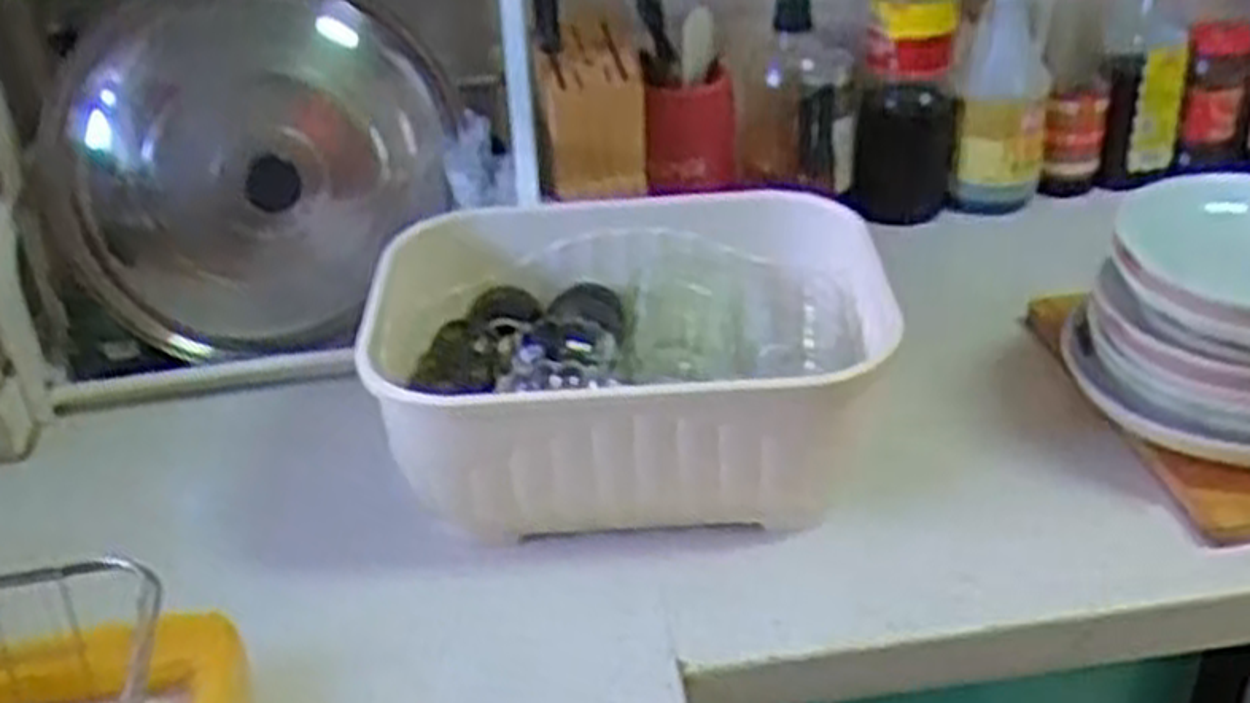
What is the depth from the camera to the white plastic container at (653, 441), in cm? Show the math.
Edge pixels: (353, 356), (905, 329)
True size parallel to the image plane ≈ 37.5 cm
Size in the image = √((905 − 353)² + (356 − 329)²) = 553 px
Focal length ≈ 1270 px
Distance from the camera = focal length × true size / size in the image = 1270 × 37.5 / 553 = 86.1 cm
